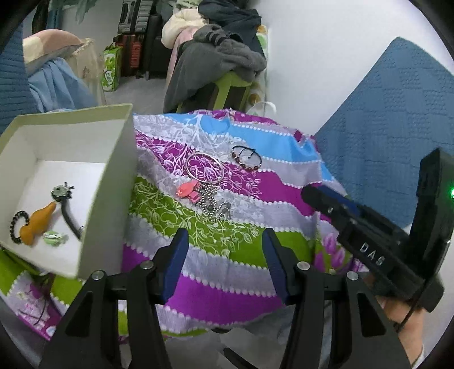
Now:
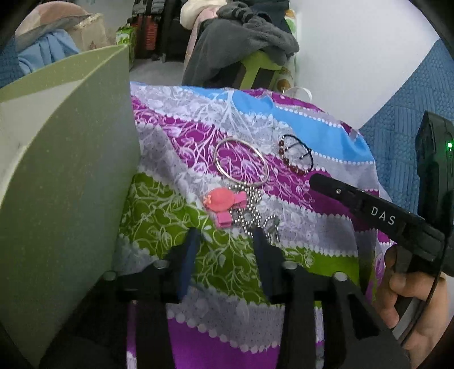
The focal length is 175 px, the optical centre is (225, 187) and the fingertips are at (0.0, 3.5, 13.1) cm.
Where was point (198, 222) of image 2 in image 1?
[174, 204]
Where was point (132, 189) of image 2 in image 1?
[135, 186]
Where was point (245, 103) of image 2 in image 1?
[210, 125]
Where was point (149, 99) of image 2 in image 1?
[141, 126]
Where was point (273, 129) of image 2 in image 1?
[229, 143]
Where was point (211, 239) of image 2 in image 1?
[182, 212]
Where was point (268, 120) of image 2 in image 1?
[225, 137]
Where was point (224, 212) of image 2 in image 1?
[191, 199]
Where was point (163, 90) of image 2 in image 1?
[150, 118]
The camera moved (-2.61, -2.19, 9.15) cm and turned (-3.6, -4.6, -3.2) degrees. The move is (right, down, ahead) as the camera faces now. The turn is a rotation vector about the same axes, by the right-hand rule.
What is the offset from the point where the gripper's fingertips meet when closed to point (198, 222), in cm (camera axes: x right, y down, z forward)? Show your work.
In image 1: (174, 204)
Lens distortion: small
Without the rotation = (174, 204) rotated by (3.6, 4.6, 3.2) degrees = (189, 190)
Disparity in y = 190 - 222 = -32 px
Pixels from centre = 190 - 187 = 3 px
Depth = (focal length * move down - pixels from centre * move ahead) / disparity = (175 * (-2.19) - 3 * 9.15) / (-32) = (-383.25 - 27.45) / (-32) = -410.7 / (-32) = 12.8 cm
Right of the camera = (x - centre x) * depth / focal length = (198 - 225) * 12.8 / 175 = -2.0 cm
Down from the camera = (y - centre y) * depth / focal length = (222 - 187) * 12.8 / 175 = 2.6 cm
From the fingertips = (right, down, depth) - fingertips = (-2.0, 2.6, 12.8) - (0.0, 3.5, 13.1) = (-2.0, -0.9, -0.3) cm
If I closed now, would that point be between the fingertips? yes
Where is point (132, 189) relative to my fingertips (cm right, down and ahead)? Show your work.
In image 1: (135, 186)
Lens distortion: too large to triangulate
Depth by eye ≈ 13.2 cm
Right of the camera ≈ -7.7 cm
Down from the camera ≈ 0.2 cm
From the fingertips = (right, down, depth) - fingertips = (-7.7, 0.2, 13.2) - (0.0, 3.5, 13.1) = (-7.7, -3.3, 0.1) cm
If I closed now, would that point be between the fingertips? no
